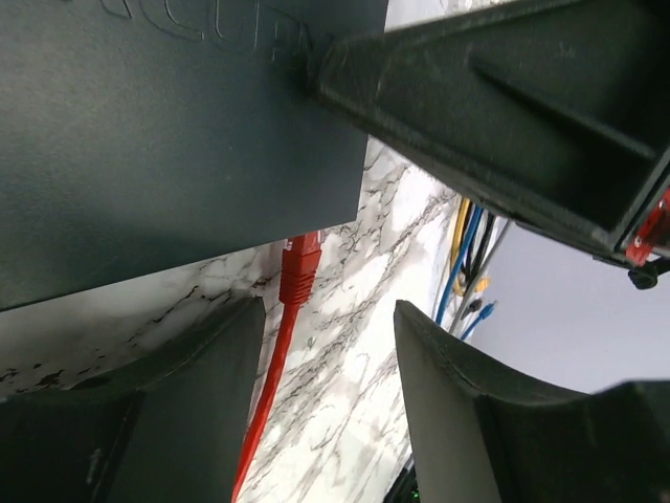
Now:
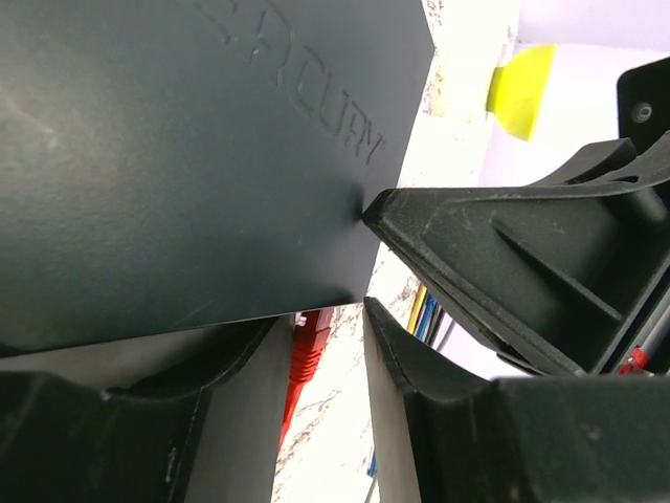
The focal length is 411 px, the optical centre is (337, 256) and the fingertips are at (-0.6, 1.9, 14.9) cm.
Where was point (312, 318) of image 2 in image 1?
[297, 243]
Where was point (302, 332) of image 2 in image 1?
[289, 256]
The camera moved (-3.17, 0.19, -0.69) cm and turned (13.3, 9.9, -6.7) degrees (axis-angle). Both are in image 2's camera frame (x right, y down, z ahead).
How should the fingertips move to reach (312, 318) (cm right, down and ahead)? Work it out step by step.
Same point in image 1: (297, 243)
Lens distortion: small
Corrected for the turn = (297, 243) rotated by (-13.3, -9.9, 6.7) degrees = (218, 331)
Parallax in x = 218 - 312 = -94 px
Pixels from centre = 218 - 337 = -119 px
Depth = (focal length * move right - pixels from centre * move ahead) / parallax = (411 * (-3.17) - (-119) * (-0.69)) / (-94) = (-1302.87 - 82.11) / (-94) = -1384.98 / (-94) = 14.7 cm
Right of the camera = (x - centre x) * depth / focal length = (312 - 337) * 14.7 / 411 = -0.9 cm
Down from the camera = (y - centre y) * depth / focal length = (318 - 256) * 14.7 / 411 = 2.2 cm
From the fingertips = (right, down, depth) - fingertips = (-0.9, 2.2, 14.7) - (-0.6, 1.9, 14.9) = (-0.3, 0.3, -0.2) cm
Would closing now pinch that exact spot? yes
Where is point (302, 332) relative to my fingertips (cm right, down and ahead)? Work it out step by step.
Same point in image 1: (289, 256)
Lens distortion: small
Corrected for the turn = (289, 256) rotated by (-13.3, -9.9, 6.7) degrees = (207, 345)
Parallax in x = 207 - 302 = -95 px
Pixels from centre = 207 - 337 = -130 px
Depth = (focal length * move right - pixels from centre * move ahead) / parallax = (411 * (-3.17) - (-130) * (-0.69)) / (-95) = (-1302.87 - 89.7) / (-95) = -1392.57 / (-95) = 14.7 cm
Right of the camera = (x - centre x) * depth / focal length = (302 - 337) * 14.7 / 411 = -1.3 cm
Down from the camera = (y - centre y) * depth / focal length = (332 - 256) * 14.7 / 411 = 2.7 cm
From the fingertips = (right, down, depth) - fingertips = (-1.3, 2.7, 14.7) - (-0.6, 1.9, 14.9) = (-0.7, 0.8, -0.2) cm
Would closing now pinch that exact spot? yes
